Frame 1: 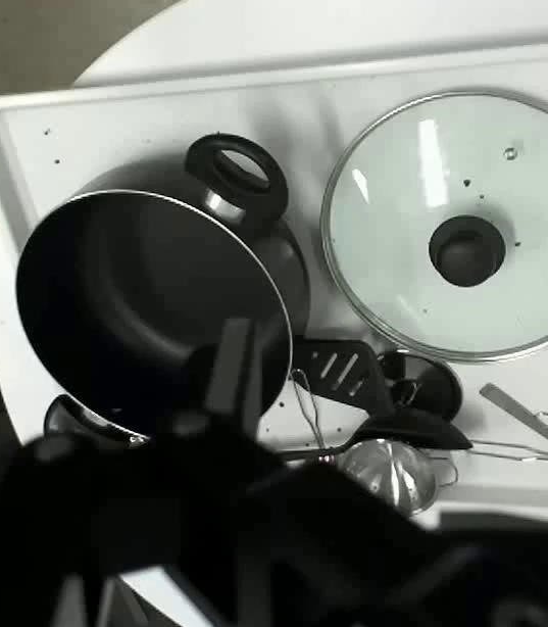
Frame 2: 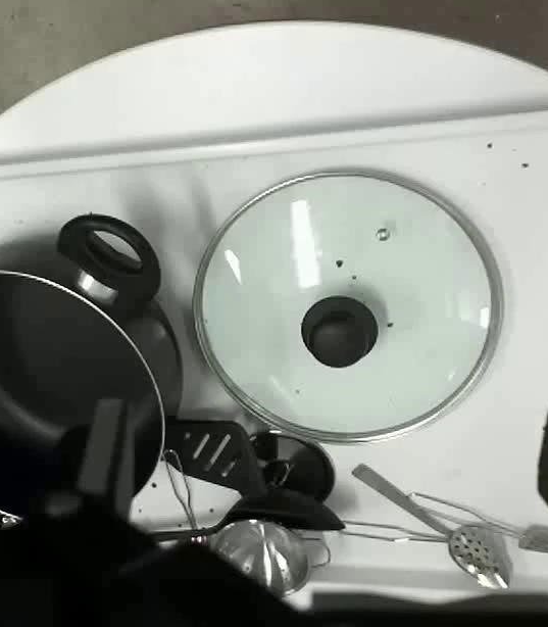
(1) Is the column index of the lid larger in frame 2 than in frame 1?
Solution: no
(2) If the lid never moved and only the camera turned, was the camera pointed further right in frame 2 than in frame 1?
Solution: yes
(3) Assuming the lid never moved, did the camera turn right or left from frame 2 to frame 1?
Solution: left
